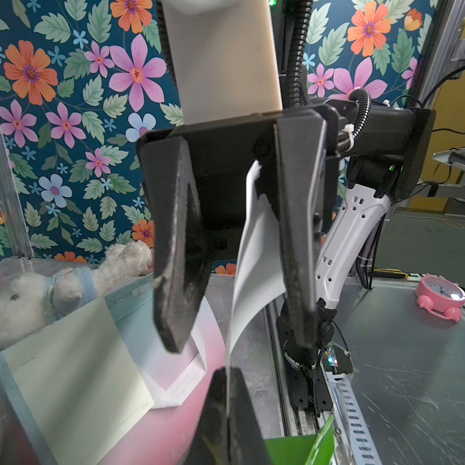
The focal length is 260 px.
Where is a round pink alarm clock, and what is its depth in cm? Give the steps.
Pixel: (442, 297)
Edge pixels: (433, 315), (447, 280)
Span in the image = √((447 - 433)² + (315 - 280)²) = 38 px
Physical span ≈ 10.6 cm
Depth = focal length · physical span / span in the image = 260 · 10.6 / 38 = 72.5 cm
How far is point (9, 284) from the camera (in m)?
0.490
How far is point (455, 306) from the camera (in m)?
0.667
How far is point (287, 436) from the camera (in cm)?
6.4
